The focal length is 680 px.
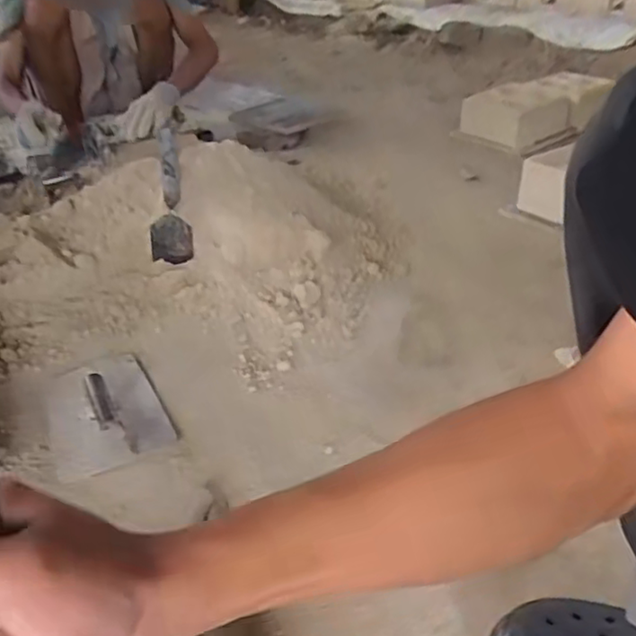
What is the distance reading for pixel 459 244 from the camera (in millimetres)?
1316

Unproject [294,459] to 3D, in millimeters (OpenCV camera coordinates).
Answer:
(-29, 171, 818)

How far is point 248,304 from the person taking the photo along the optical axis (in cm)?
109.5

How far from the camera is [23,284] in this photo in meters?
1.05

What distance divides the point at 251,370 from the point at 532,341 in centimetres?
43.1

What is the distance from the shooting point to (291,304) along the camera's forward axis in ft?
3.61

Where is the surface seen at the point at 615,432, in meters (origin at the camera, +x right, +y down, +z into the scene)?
(0.145, 0.056, 0.328)

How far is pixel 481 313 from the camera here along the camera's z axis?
1115 mm

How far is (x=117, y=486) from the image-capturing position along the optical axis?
776 mm

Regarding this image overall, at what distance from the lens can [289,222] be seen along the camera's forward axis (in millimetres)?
1141

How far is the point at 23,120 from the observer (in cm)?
129.8

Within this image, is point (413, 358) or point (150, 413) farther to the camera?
point (413, 358)

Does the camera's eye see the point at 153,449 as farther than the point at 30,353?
No

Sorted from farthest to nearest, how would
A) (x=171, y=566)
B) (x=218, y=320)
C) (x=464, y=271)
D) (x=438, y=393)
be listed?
(x=464, y=271), (x=218, y=320), (x=438, y=393), (x=171, y=566)

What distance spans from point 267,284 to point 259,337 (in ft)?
0.37

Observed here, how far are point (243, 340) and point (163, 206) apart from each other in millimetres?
257

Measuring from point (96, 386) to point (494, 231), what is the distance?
2.858ft

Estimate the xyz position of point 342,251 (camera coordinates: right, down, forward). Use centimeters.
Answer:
(4.4, -11.9, 120.3)

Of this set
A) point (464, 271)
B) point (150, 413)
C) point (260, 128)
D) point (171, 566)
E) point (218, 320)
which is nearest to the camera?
point (171, 566)

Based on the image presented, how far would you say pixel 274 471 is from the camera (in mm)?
799

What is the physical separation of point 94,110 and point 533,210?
1122 millimetres

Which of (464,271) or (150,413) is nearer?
(150,413)

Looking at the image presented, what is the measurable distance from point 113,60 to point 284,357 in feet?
2.98
